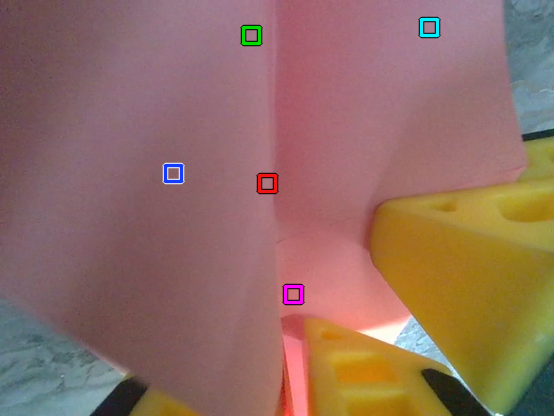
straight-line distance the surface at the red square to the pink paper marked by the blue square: 0.019m
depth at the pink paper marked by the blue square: 0.062m
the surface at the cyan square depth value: 0.077m
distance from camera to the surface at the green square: 0.061m
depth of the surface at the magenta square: 0.083m
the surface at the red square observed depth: 0.072m
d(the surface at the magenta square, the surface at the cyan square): 0.070m
